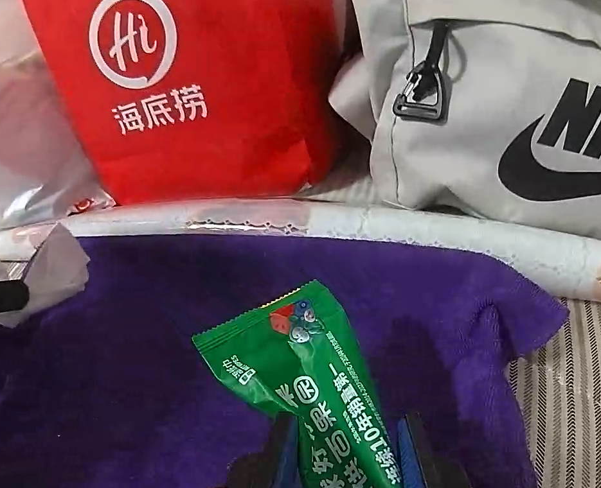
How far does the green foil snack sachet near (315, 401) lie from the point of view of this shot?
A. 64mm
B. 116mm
B
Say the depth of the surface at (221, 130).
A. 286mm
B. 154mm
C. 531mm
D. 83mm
A
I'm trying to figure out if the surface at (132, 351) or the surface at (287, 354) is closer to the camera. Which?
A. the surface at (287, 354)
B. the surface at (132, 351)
A
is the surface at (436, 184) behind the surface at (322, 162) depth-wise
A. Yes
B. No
B
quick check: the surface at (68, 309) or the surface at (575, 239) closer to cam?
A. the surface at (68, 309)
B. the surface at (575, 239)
B
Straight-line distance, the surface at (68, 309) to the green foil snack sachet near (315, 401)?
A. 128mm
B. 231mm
B
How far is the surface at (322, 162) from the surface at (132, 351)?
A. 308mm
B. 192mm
B
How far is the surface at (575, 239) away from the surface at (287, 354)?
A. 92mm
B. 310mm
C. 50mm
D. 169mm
D
